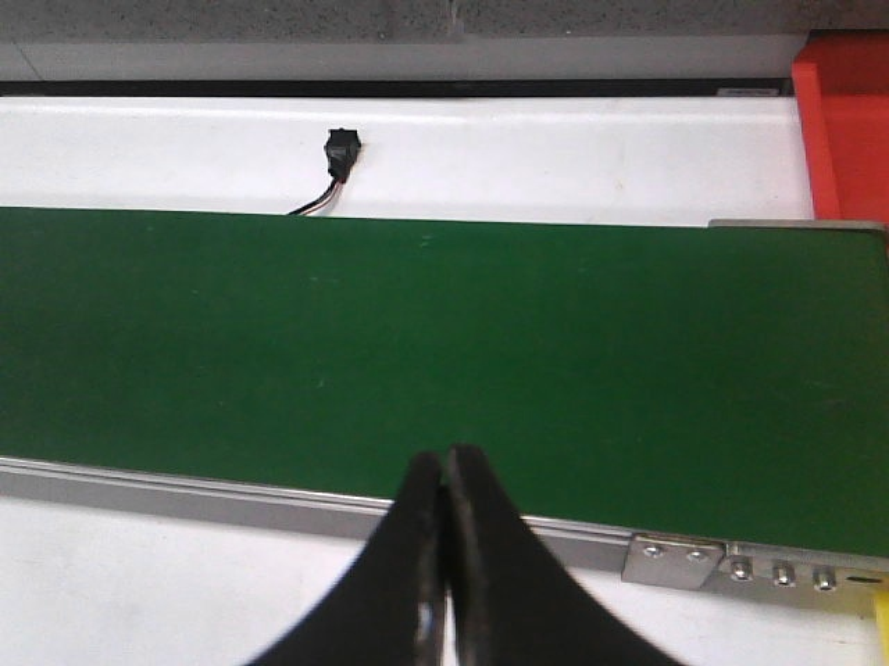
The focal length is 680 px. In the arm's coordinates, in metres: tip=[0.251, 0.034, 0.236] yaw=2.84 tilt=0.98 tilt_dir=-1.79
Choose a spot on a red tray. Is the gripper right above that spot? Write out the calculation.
Red tray: pixel (848, 125)
Where the gripper would land: (518, 659)
Gap right in the image ~ 0.229 m
Gap up in the image ~ 0.307 m
Image right, in the arm's axes = (cos(yaw), sin(yaw)) = (cos(2.84), sin(2.84)) = (-0.955, 0.297)
Image up, in the arm's axes = (-sin(yaw), cos(yaw)) = (-0.297, -0.955)
Move = gap right * image right + gap up * image up = 0.229 * (-0.955, 0.297) + 0.307 * (-0.297, -0.955) = (-0.310, -0.225) m
Goal = tip + move = (0.251, 0.034) + (-0.310, -0.225) = (-0.059, -0.191) m
Distance to move = sqrt((-0.310)**2 + (-0.225)**2) = 0.383 m
Lined up (within 0.02 m)? 0.383 >= 0.02, so no
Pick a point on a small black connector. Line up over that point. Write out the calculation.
Small black connector: pixel (341, 147)
Where the gripper would land: (518, 659)
Gap right in the image ~ -0.099 m
Gap up in the image ~ 0.332 m
Image right, in the arm's axes = (cos(yaw), sin(yaw)) = (cos(2.84), sin(2.84)) = (-0.955, 0.297)
Image up, in the arm's axes = (-sin(yaw), cos(yaw)) = (-0.297, -0.955)
Move = gap right * image right + gap up * image up = -0.099 * (-0.955, 0.297) + 0.332 * (-0.297, -0.955) = (-0.004, -0.346) m
Goal = tip + move = (0.251, 0.034) + (-0.004, -0.346) = (0.247, -0.312) m
Distance to move = sqrt((-0.004)**2 + (-0.346)**2) = 0.346 m
Lined up to begin with (within 0.02 m)? 0.346 >= 0.02, so no
